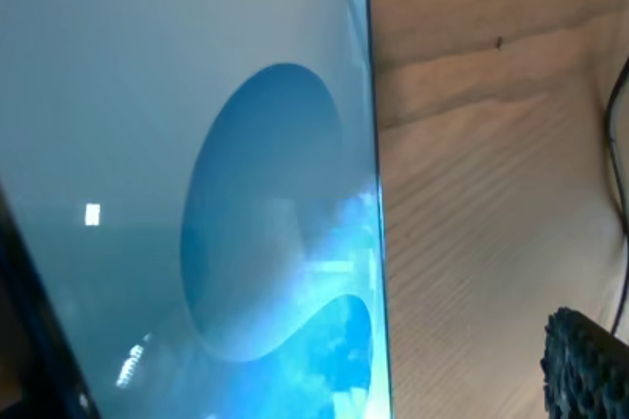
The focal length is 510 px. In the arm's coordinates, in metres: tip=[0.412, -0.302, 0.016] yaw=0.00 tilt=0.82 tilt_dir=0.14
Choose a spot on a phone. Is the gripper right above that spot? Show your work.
Phone: pixel (124, 11)
Where the gripper would land: (305, 292)
Offset right in the image ~ -0.027 m
Offset up in the image ~ 0.058 m
Image right, in the arm's axes = (cos(yaw), sin(yaw)) = (cos(0.00), sin(0.00)) = (1.000, 0.000)
Image up, in the arm's axes = (-sin(yaw), cos(yaw)) = (0.000, 1.000)
Move = offset right * image right + offset up * image up = -0.027 * (1.000, 0.000) + 0.058 * (0.000, 1.000) = (-0.027, 0.058) m
Goal = tip + move = (0.412, -0.302) + (-0.027, 0.058) = (0.385, -0.244) m
Distance to move = sqrt((-0.027)**2 + 0.058**2) = 0.064 m
Lined up (within 0.02 m)? 0.064 >= 0.02, so no
